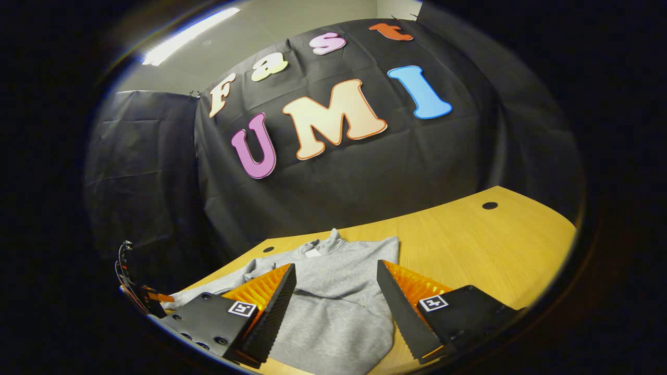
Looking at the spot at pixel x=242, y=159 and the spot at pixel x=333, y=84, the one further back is the spot at pixel x=242, y=159.
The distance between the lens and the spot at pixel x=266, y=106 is 26.6 inches.
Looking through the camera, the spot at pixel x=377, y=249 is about 15.1 inches away.
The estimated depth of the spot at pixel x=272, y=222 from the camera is 31.1 inches.
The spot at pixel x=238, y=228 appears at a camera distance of 34.3 inches.
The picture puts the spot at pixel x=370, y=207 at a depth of 25.1 inches.
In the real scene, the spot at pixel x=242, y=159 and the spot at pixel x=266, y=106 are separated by 13.0 inches, point to point.
